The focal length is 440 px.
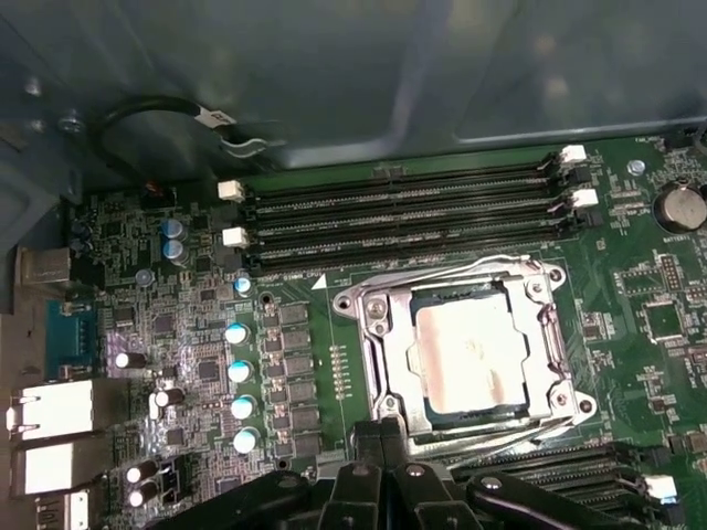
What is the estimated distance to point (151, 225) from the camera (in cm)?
18.9

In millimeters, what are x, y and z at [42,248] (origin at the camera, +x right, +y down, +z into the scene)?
(-119, -8, 168)

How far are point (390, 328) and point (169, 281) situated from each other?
9.5 cm

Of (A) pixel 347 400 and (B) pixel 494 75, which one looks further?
(A) pixel 347 400

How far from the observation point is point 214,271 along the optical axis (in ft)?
0.612

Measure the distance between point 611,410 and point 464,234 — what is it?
3.78 inches

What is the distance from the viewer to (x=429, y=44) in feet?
0.439

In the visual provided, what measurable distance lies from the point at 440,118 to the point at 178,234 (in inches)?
4.61

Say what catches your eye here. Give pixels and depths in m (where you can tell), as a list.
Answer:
- motherboard [199,364]: 0.177 m
- thin wire lever [442,274]
- cpu [470,353]: 0.176 m

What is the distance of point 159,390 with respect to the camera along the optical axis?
0.175 metres

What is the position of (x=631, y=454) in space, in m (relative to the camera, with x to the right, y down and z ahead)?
(0.107, 0.071, 0.166)

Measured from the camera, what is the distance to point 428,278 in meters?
0.187

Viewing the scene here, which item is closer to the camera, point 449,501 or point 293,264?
point 449,501

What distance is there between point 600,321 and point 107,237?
21.7cm

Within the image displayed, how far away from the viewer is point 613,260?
0.196 metres

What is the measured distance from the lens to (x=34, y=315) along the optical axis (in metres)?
0.159

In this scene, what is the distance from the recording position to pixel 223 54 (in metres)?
0.128

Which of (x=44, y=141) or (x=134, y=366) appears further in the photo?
(x=134, y=366)
